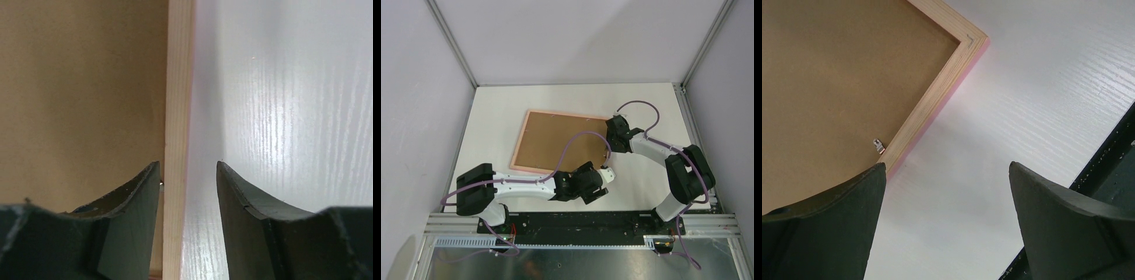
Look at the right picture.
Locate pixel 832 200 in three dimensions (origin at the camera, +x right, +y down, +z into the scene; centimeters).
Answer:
(-4.6, 2.2, 8.8)

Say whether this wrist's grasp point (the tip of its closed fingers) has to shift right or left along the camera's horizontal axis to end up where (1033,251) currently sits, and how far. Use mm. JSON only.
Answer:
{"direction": "right", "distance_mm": 42}

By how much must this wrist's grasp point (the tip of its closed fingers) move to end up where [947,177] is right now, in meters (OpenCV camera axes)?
(-0.001, 0.016, 0.068)

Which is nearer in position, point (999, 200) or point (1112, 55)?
point (1112, 55)

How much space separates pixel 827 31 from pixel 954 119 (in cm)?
15.1

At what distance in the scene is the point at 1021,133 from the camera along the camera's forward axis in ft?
0.637

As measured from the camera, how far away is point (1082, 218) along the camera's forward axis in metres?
0.069

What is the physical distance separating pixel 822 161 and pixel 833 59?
0.108 meters

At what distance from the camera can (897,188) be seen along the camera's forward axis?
0.764ft

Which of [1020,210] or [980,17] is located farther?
[980,17]

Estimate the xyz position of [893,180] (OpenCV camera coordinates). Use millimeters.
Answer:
(-58, 39, 232)

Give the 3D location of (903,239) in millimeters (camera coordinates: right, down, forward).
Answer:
(-51, 105, 243)

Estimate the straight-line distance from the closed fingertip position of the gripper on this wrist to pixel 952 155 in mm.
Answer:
63

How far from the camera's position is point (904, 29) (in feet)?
0.653

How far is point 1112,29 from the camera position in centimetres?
16.5

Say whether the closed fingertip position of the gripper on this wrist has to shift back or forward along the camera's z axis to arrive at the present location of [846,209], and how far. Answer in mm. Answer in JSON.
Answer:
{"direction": "back", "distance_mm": 57}

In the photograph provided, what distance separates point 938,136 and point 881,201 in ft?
0.292

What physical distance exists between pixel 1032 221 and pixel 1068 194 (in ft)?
0.086

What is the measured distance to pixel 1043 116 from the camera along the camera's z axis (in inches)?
7.37

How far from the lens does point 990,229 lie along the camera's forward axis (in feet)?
0.710

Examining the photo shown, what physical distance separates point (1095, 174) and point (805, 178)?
0.293 meters

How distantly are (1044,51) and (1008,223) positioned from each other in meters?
0.152

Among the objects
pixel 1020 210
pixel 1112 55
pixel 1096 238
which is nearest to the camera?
pixel 1096 238

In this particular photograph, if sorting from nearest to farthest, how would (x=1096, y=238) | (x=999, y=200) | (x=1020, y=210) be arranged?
(x=1096, y=238) < (x=1020, y=210) < (x=999, y=200)

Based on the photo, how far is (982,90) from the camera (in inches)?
7.69

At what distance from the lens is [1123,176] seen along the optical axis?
0.177m

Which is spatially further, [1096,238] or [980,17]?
[980,17]
